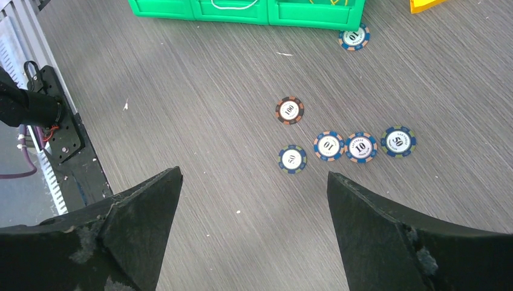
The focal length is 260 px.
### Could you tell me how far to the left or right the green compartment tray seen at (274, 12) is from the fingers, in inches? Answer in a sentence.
The off-center distance of the green compartment tray seen at (274, 12) from the gripper centerline is 1.0 inches to the right.

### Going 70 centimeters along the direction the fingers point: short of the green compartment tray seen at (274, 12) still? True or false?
false

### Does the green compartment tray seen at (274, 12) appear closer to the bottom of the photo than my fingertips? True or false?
False.

